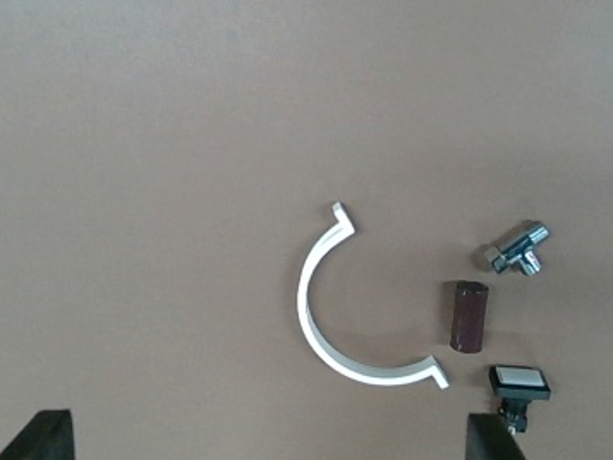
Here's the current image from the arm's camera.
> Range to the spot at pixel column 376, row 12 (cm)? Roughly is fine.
57cm
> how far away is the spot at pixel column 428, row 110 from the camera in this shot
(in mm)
588mm
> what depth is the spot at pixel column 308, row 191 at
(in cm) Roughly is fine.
61cm
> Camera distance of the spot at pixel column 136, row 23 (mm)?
584mm
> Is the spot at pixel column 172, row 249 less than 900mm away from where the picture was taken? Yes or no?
Yes
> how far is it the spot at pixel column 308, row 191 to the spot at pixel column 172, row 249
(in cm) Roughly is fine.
14cm
